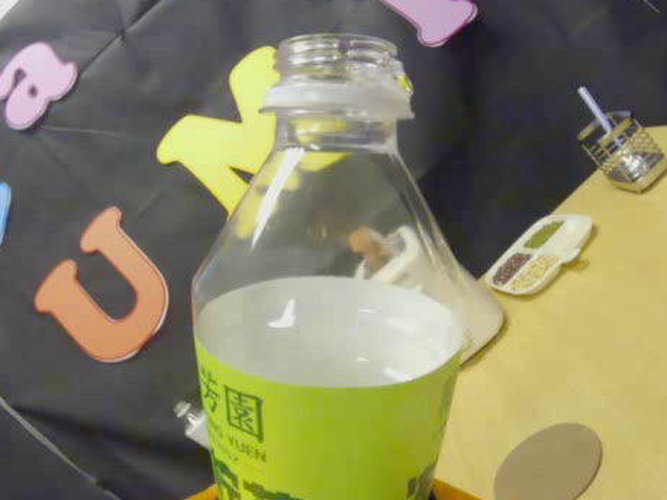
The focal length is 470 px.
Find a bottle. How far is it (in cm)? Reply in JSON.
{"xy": [328, 344], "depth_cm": 8.5}
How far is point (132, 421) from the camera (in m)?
0.892
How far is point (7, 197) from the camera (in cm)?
85.5
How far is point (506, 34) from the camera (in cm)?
68.9
